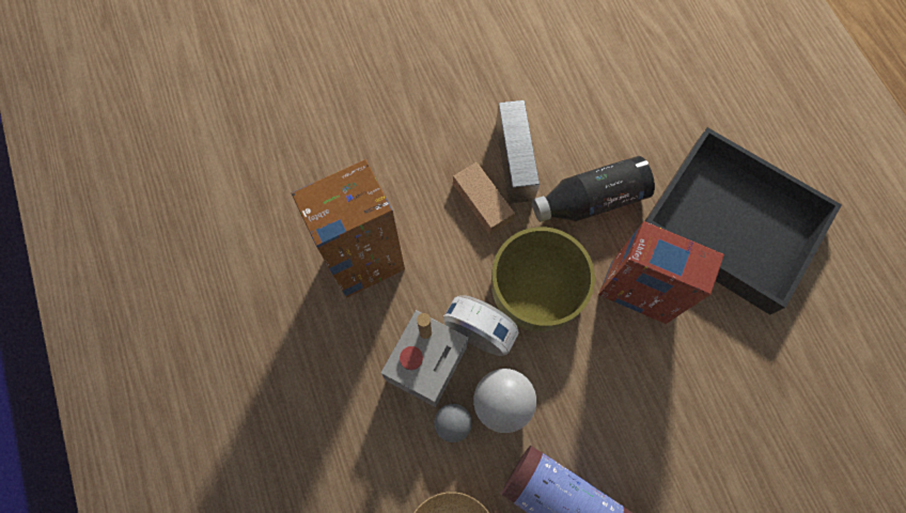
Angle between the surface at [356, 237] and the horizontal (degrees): 90
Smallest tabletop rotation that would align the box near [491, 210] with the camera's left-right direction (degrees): 56
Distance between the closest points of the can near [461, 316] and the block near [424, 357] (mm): 5
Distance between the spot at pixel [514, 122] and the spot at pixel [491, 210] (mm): 116
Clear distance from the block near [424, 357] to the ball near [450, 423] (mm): 7
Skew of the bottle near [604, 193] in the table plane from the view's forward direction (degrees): 70
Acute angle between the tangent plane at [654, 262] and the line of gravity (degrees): 89
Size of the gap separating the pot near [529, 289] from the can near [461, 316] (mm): 9
